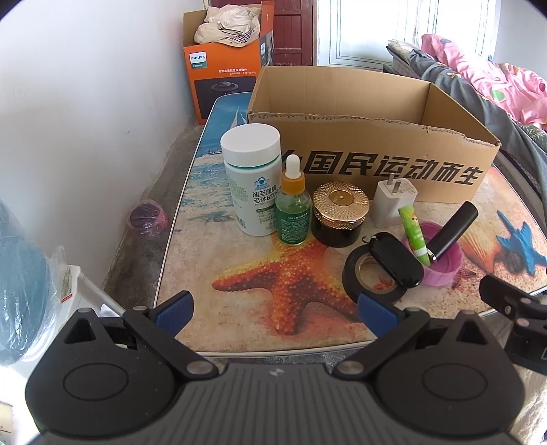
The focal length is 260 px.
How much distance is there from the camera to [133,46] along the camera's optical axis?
77.7cm

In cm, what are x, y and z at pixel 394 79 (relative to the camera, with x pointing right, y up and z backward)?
(21.2, 27.4, -35.7)

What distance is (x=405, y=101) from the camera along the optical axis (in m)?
0.383

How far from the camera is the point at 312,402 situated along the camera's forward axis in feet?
0.157

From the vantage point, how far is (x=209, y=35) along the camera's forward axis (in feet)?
3.371

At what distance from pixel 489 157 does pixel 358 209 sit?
0.202 metres

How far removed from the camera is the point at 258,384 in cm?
5.4

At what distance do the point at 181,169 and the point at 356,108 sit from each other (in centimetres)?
98.4

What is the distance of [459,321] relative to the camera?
72mm

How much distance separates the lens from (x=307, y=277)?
0.802ft

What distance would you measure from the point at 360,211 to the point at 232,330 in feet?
0.537

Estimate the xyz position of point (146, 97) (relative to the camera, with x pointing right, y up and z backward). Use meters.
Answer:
(-0.611, 0.649, -0.976)

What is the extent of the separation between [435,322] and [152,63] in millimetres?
1419

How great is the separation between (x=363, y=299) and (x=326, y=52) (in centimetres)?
221.9

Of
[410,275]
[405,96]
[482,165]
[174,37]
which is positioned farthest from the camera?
[174,37]

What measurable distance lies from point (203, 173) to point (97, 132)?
0.709m

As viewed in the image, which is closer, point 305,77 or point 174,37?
point 305,77

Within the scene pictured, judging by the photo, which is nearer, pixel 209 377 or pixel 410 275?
pixel 209 377

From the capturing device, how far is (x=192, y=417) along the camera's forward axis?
42 millimetres

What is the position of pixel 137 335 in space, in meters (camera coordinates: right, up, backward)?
(-0.046, -0.033, -0.071)

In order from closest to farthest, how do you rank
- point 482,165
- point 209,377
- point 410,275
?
point 209,377
point 410,275
point 482,165

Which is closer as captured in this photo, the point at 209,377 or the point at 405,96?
the point at 209,377

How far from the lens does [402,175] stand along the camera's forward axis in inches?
10.68
